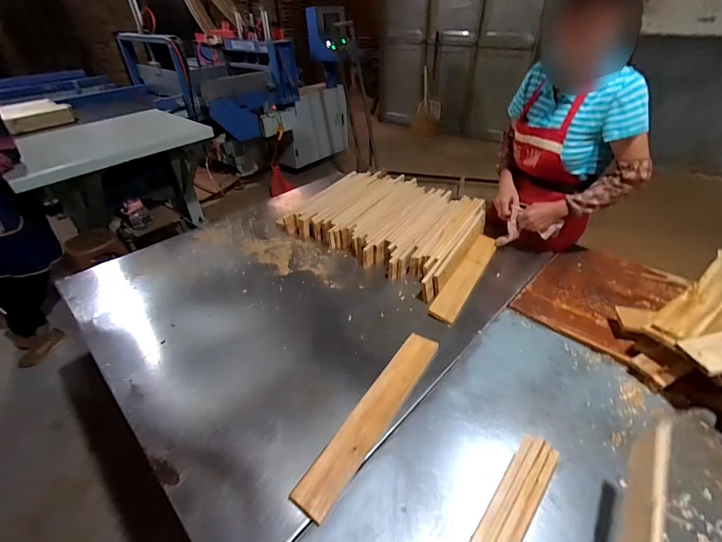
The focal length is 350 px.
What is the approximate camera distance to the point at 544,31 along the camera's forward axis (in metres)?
0.92

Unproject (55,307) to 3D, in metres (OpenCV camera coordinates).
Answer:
(-1.352, 0.162, 1.557)

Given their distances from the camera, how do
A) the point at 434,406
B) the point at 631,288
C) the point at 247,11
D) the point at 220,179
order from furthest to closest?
the point at 220,179 → the point at 247,11 → the point at 631,288 → the point at 434,406

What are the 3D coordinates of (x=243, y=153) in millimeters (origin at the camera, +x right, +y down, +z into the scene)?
(-760, -763, 2278)

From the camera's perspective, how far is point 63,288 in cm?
98.6

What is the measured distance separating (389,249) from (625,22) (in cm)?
82.0

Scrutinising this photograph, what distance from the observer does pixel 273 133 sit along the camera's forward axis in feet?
7.70

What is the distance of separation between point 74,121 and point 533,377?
1905 millimetres

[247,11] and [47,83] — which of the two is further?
[247,11]

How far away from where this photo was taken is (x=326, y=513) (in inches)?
24.84

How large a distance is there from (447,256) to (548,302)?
32.2 centimetres

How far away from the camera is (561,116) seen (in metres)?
1.02

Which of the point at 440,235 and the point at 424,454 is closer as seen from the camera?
the point at 424,454

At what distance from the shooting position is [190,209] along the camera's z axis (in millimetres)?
2115

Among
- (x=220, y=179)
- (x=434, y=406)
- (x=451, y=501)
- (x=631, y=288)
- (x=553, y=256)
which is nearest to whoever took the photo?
(x=451, y=501)

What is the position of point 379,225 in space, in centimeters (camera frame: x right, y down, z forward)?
(6.9, -16.8, 129.1)

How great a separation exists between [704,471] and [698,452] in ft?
0.13

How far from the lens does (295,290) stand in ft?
3.71

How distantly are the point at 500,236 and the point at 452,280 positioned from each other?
29.9cm

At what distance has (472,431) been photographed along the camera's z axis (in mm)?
757

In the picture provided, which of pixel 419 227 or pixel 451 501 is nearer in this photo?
pixel 451 501

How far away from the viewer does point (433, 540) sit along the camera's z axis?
61.1 centimetres

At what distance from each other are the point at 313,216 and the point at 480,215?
0.63 m
